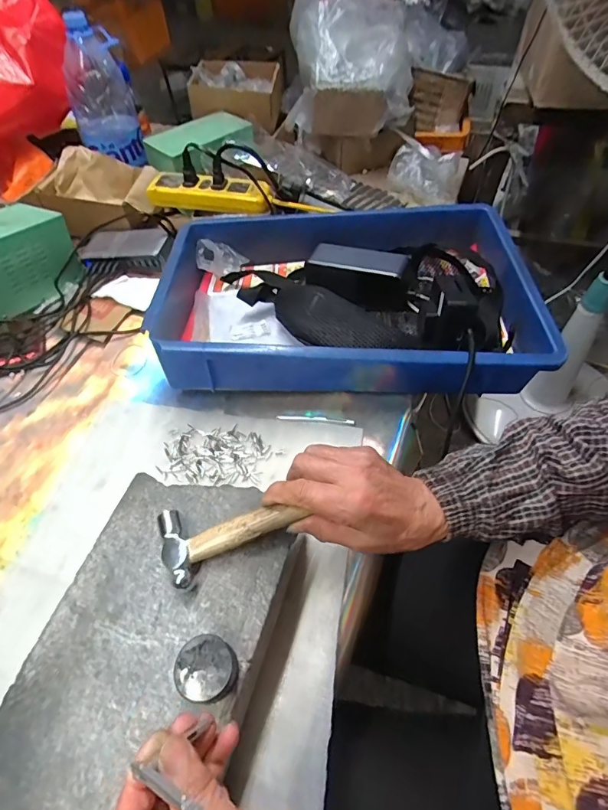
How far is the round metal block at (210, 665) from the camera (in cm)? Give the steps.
Edges: (206, 633), (206, 704)
True span ≈ 4.7 cm
Span in the image = 704 - 633 = 71 px
Focal length ≈ 440 px
Depth = focal length · true span / span in the image = 440 · 4.7 / 71 = 29.1 cm
